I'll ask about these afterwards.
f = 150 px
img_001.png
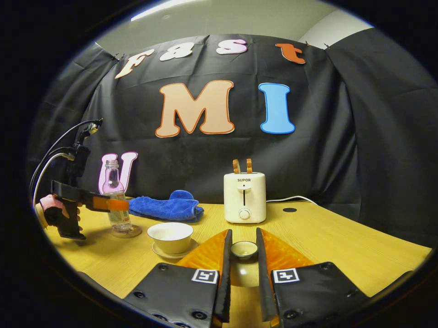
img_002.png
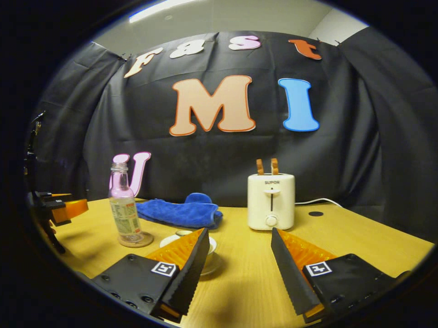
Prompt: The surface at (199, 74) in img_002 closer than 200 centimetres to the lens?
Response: yes

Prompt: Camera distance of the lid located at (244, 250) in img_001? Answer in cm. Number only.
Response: 10.7

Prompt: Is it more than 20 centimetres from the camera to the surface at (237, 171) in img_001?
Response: yes

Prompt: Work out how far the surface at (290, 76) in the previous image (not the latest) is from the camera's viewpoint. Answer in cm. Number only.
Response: 63.6

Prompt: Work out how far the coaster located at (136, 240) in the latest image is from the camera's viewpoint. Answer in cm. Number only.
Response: 27.4

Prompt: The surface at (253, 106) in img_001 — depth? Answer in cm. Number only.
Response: 66.6

